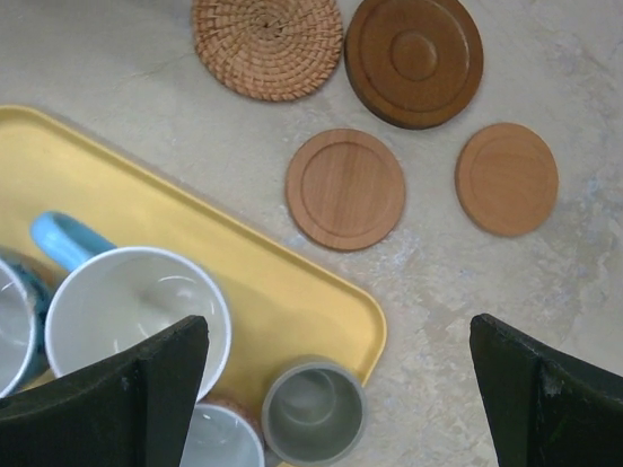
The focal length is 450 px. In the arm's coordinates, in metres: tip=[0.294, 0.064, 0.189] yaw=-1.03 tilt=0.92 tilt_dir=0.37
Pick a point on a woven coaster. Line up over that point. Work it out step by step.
Woven coaster: at (270, 49)
Where the gripper would land: (290, 300)
Gap right in the image ~ -0.013 m
Gap up in the image ~ 0.180 m
Image right, in the arm's axes = (cos(yaw), sin(yaw)) = (cos(-1.03), sin(-1.03)) = (0.515, -0.857)
Image up, in the arm's axes = (-sin(yaw), cos(yaw)) = (0.857, 0.515)
Move = gap right * image right + gap up * image up = -0.013 * (0.515, -0.857) + 0.180 * (0.857, 0.515) = (0.148, 0.104) m
Goal = tip + move = (0.294, 0.064) + (0.148, 0.104) = (0.442, 0.168) m
Distance to move = sqrt(0.148**2 + 0.104**2) = 0.181 m
Already lined up (within 0.02 m)? 0.181 >= 0.02, so no
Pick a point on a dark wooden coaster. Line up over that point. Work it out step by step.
Dark wooden coaster: at (413, 50)
Where the gripper would land: (290, 300)
Gap right in the image ~ 0.095 m
Gap up in the image ~ 0.189 m
Image right, in the arm's axes = (cos(yaw), sin(yaw)) = (cos(-1.03), sin(-1.03)) = (0.515, -0.857)
Image up, in the arm's axes = (-sin(yaw), cos(yaw)) = (0.857, 0.515)
Move = gap right * image right + gap up * image up = 0.095 * (0.515, -0.857) + 0.189 * (0.857, 0.515) = (0.211, 0.016) m
Goal = tip + move = (0.294, 0.064) + (0.211, 0.016) = (0.505, 0.080) m
Distance to move = sqrt(0.211**2 + 0.016**2) = 0.212 m
Already lined up (within 0.02 m)? 0.212 >= 0.02, so no
